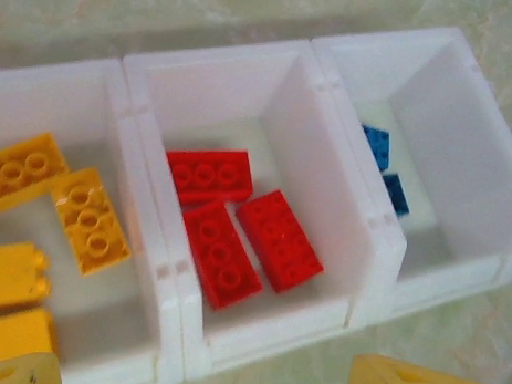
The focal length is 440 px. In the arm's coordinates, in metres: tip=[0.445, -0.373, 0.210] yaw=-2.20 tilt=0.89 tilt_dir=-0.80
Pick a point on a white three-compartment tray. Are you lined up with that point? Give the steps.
White three-compartment tray: pixel (178, 313)
Where the gripper would land if lowered vertically: (147, 365)
Error right in the image ≈ 0.011 m
Error up in the image ≈ 0.024 m
Image right, in the arm's axes = (cos(yaw), sin(yaw)) = (cos(-2.20), sin(-2.20)) = (-0.589, -0.808)
Image up, in the arm's axes = (-sin(yaw), cos(yaw)) = (0.808, -0.589)
Move = error right * image right + error up * image up = 0.011 * (-0.589, -0.808) + 0.024 * (0.808, -0.589) = (0.013, -0.023) m
Target = tip + move = (0.445, -0.373) + (0.013, -0.023) = (0.458, -0.396) m
Length of the move = sqrt(0.013^2 + (-0.023)^2) = 0.026 m
Lined up (within 0.02 m)? 0.026 >= 0.02, so no
